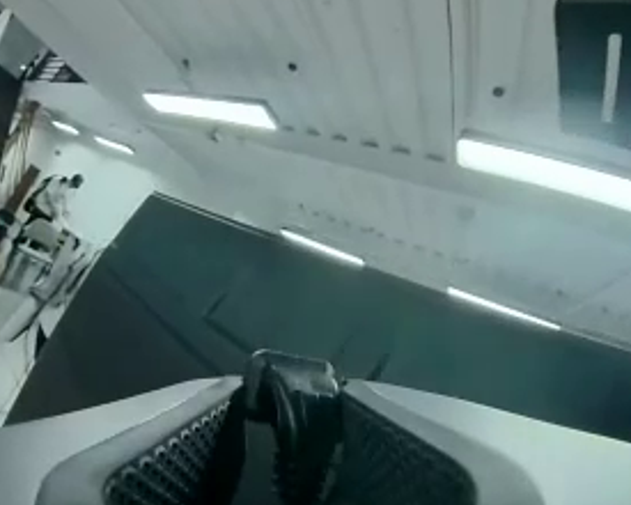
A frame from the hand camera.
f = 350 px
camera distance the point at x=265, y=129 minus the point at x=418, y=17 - 148 cm
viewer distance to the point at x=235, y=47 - 189 cm
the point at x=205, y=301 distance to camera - 31 cm
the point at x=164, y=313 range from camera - 32 cm
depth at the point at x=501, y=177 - 198 cm
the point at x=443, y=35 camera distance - 124 cm
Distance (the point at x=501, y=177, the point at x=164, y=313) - 216 cm
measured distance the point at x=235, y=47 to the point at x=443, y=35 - 129 cm
